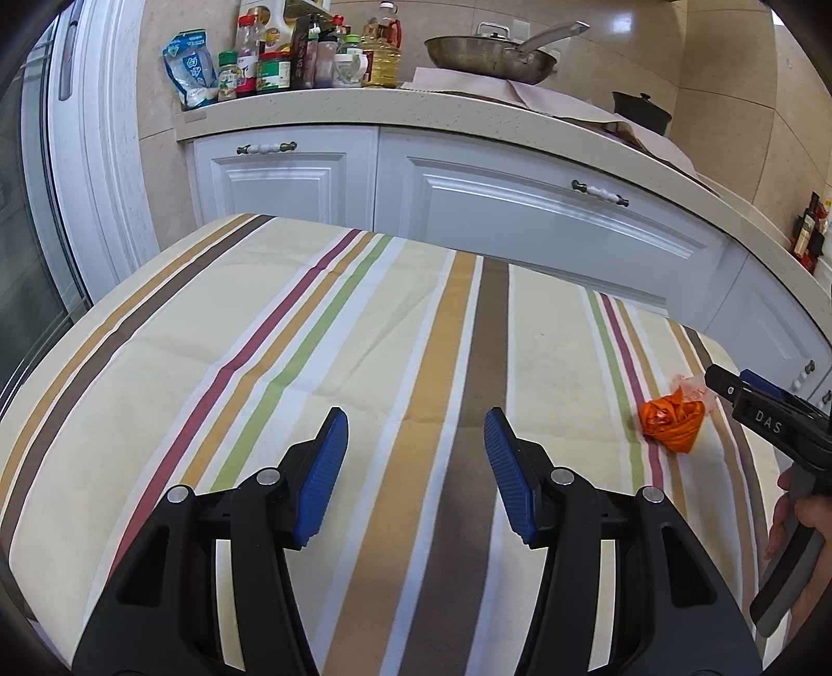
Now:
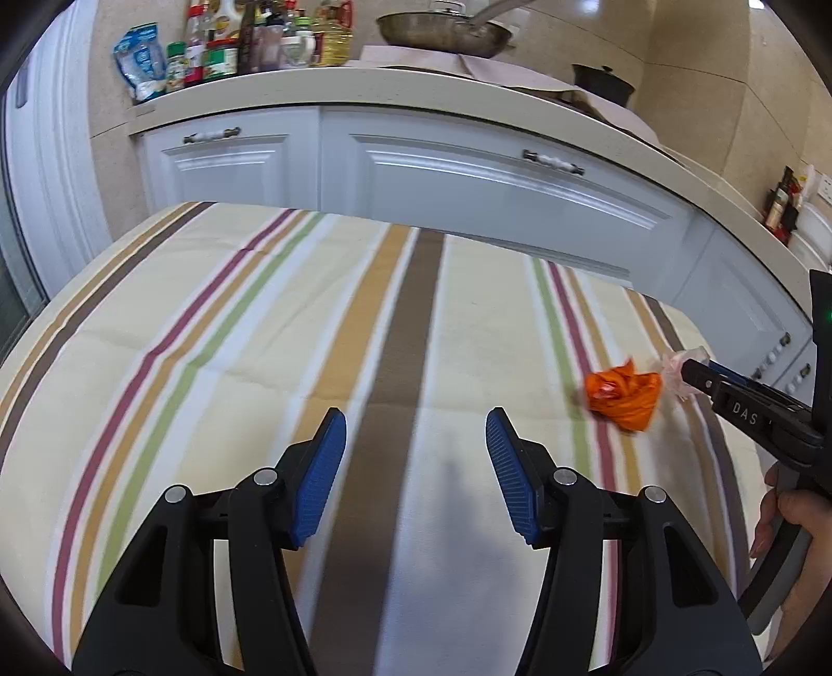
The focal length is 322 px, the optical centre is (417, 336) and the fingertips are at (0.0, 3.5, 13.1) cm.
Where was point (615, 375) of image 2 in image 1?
[666, 403]
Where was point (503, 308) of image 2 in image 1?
[566, 339]
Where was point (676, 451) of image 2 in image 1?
[713, 471]
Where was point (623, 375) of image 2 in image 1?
[672, 403]
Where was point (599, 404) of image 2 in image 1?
[652, 429]
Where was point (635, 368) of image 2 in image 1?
[683, 397]
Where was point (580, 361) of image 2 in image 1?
[634, 388]
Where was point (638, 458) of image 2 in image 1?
[682, 478]
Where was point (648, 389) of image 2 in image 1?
[694, 416]
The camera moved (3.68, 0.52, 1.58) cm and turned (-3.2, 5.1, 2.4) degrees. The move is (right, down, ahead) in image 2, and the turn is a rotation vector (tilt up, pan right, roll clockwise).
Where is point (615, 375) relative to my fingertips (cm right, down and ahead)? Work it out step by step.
Match in image 1: (666, 403)
Lens distortion: too large to triangulate
Depth by eye ≈ 18.1 cm
Right of the camera ≈ 12.9 cm
Down from the camera ≈ 2.5 cm
Offset = (right, down, depth) - fingertips = (12.9, 2.5, 18.1) - (0.0, 3.5, 13.1) = (12.9, -1.0, 5.0) cm
Would the fingertips close on that exact spot? no
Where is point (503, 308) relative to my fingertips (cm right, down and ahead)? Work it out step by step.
Match in image 1: (566, 339)
Lens distortion: too large to triangulate
Depth by eye ≈ 25.6 cm
Right of the camera ≈ 7.0 cm
Down from the camera ≈ -2.3 cm
Offset = (right, down, depth) - fingertips = (7.0, -2.3, 25.6) - (0.0, 3.5, 13.1) = (7.0, -5.8, 12.5) cm
Would the fingertips close on that exact spot? no
